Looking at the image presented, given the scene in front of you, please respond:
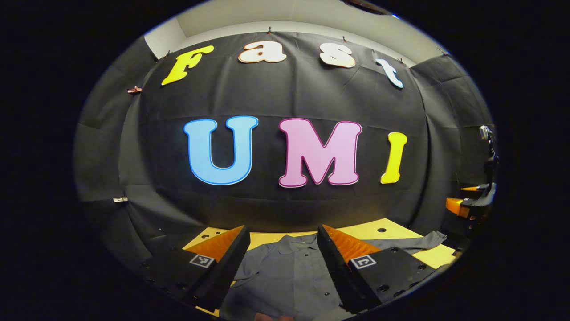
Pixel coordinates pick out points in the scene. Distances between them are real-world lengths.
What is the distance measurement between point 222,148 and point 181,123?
259 mm

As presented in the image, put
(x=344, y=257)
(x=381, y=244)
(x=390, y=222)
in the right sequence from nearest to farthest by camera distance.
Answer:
(x=344, y=257) < (x=381, y=244) < (x=390, y=222)

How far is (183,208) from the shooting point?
578 mm

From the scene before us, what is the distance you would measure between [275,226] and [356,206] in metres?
0.418

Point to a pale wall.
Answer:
(285, 18)

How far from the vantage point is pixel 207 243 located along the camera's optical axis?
94 millimetres

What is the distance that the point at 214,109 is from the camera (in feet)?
1.704

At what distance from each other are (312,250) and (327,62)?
38.95 inches

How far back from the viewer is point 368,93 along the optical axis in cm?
54.3

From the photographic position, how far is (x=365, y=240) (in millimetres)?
514

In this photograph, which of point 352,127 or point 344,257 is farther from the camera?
point 352,127

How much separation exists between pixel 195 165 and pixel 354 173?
0.706m

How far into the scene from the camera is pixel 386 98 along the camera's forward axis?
1.788ft

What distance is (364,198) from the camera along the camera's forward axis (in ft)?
2.045

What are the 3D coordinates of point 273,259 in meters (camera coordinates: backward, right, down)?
(-0.434, -0.043, 0.420)

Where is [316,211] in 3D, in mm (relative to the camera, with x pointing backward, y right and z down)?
(-624, 153, 252)

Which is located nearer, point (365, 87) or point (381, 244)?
point (381, 244)

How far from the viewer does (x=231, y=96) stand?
523 mm
